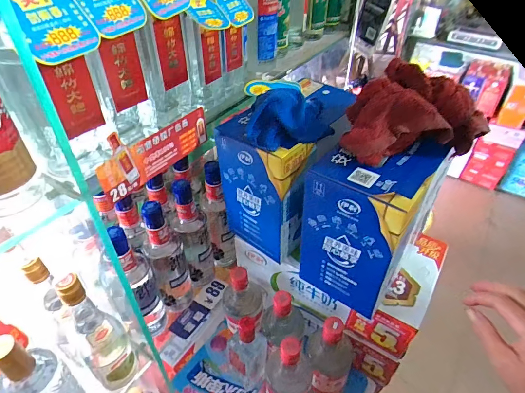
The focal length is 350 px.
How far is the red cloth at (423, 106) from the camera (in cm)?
44.9
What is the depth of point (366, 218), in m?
0.45
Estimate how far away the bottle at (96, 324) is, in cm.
52.7
